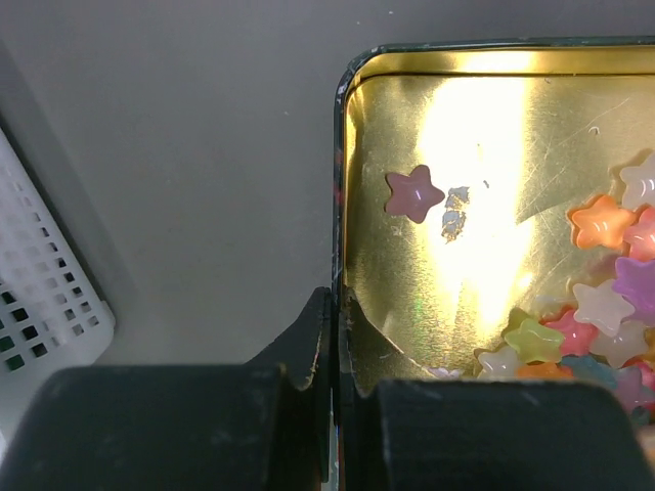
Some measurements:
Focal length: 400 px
the spot at x=286, y=113 vs the spot at x=428, y=115 nearer camera: spot at x=428, y=115
farther target (the spot at x=40, y=198, the spot at x=451, y=167): spot at x=40, y=198
nearest to cam (the spot at x=557, y=108|the spot at x=30, y=390): spot at x=557, y=108
estimated depth of the spot at x=234, y=323 (m): 0.244
